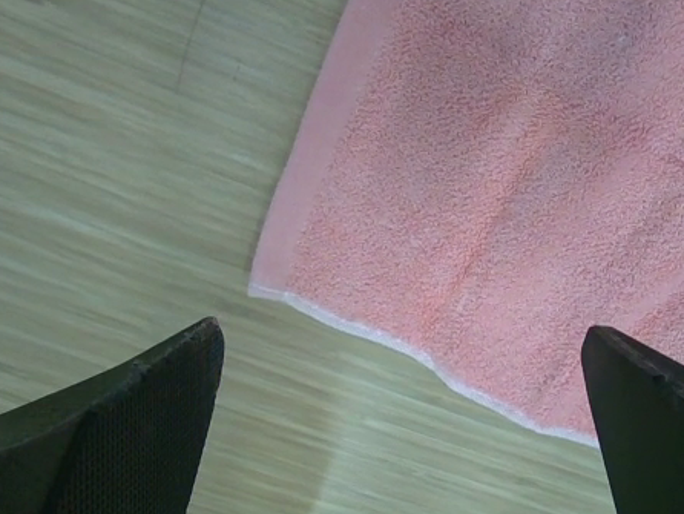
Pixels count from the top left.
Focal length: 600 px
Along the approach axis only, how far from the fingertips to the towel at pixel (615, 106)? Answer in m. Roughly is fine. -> approximately 0.08 meters
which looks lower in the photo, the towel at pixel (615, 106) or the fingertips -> the fingertips
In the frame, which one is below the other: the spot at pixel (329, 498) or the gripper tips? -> the spot at pixel (329, 498)
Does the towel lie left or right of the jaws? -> right
